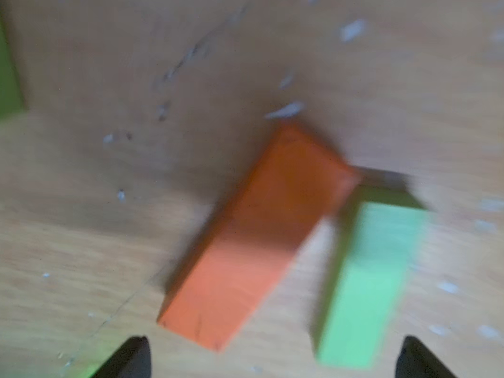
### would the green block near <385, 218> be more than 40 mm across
no

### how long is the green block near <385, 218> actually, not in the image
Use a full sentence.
Physically, the green block near <385, 218> is about 76 mm in length.

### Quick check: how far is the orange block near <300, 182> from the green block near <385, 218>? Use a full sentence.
A straight line from the orange block near <300, 182> to the green block near <385, 218> would be 32 mm long.

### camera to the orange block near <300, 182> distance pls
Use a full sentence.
The distance between the lens and the orange block near <300, 182> is 103 mm.

